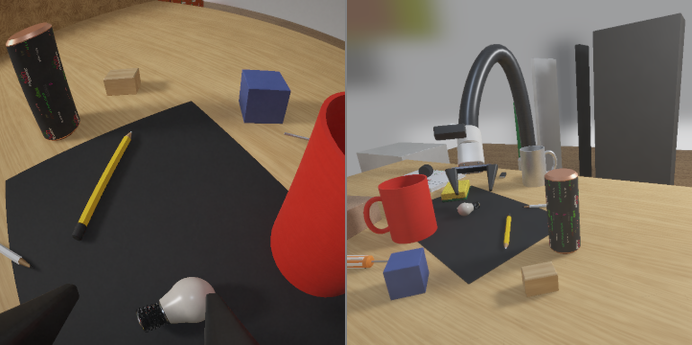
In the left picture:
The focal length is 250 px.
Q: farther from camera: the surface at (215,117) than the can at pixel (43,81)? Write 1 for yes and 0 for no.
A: 1
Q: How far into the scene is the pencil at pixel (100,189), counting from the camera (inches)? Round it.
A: 9 inches
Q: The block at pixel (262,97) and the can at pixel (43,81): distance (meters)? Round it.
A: 0.23 meters
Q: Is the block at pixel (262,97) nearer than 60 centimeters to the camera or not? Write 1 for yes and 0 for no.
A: 1
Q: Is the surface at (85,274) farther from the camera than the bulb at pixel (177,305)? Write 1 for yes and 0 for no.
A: 1
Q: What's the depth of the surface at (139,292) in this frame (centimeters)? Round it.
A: 17 centimeters
